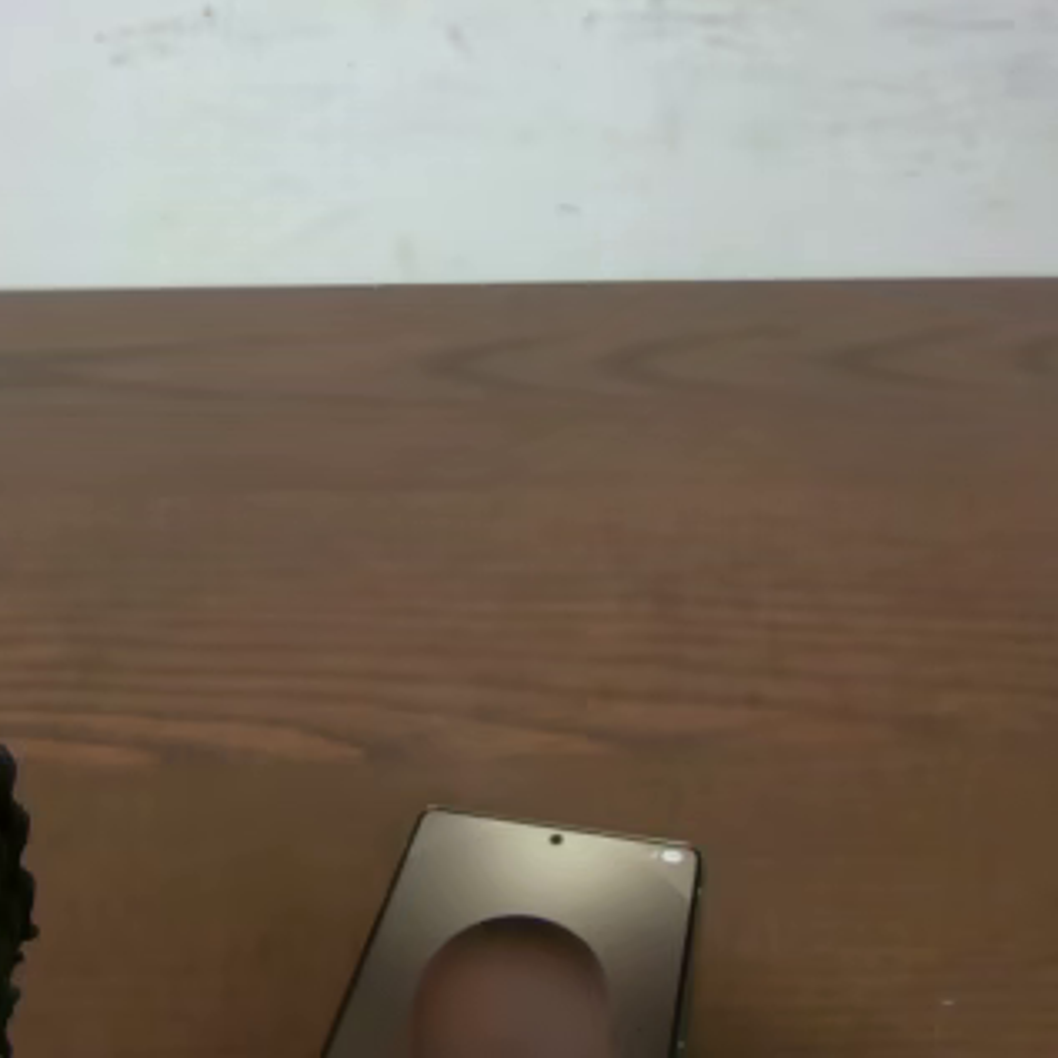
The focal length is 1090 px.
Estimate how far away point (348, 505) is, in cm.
42.6
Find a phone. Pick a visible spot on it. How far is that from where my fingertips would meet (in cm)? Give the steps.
Where the fingertips would meet: at (585, 842), depth ≈ 9.5 cm
Phone: at (525, 962), depth ≈ 25.1 cm
Ahead = object depth - fingertip depth = 25.1 - 9.5 = 15.6 cm
Right of the fingertips ≈ -1.6 cm
Down from the fingertips ≈ 8.3 cm
Total distance = √(ahead² + right² + down²) = √(15.6² + (-1.6)² + 8.3²) = 17.7 cm
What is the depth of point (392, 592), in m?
0.380
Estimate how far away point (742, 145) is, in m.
0.587
